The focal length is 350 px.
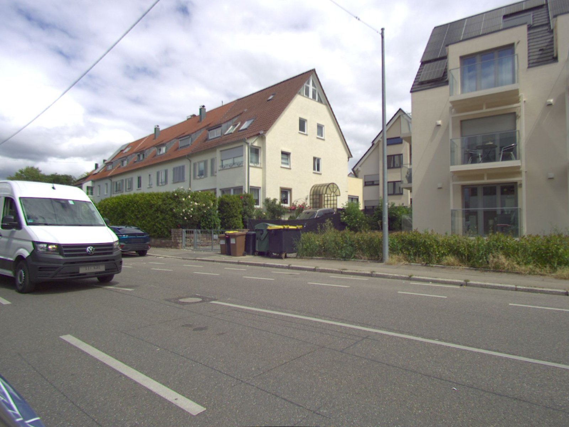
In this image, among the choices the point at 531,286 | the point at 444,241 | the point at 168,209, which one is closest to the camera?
the point at 531,286

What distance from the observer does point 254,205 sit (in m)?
24.4

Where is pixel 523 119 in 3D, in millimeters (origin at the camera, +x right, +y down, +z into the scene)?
(8961, -3415, 13278)

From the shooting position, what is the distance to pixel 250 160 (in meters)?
25.5

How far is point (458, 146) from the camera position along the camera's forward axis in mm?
15223

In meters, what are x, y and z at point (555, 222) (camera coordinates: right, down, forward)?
(10.13, 0.34, 13.26)

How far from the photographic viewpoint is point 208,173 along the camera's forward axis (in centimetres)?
3116

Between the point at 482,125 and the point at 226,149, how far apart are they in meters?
17.5

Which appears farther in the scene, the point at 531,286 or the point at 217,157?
the point at 217,157

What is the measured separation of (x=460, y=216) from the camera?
15.1 m

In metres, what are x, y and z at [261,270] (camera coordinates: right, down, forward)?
(-0.78, 1.90, 12.17)

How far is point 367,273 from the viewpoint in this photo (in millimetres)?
10634

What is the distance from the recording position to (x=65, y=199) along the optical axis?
31.3 feet

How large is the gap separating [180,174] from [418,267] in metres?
27.5

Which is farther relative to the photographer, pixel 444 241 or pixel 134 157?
pixel 134 157

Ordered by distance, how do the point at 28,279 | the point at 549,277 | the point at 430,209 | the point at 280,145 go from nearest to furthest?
1. the point at 28,279
2. the point at 549,277
3. the point at 430,209
4. the point at 280,145

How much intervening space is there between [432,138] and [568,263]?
783cm

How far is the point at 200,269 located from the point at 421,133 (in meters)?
11.4

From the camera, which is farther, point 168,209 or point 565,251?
point 168,209

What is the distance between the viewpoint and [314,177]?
29.9 m

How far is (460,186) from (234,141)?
621 inches

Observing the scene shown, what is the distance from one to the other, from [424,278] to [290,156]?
1949 cm

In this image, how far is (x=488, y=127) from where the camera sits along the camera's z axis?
14.8 metres
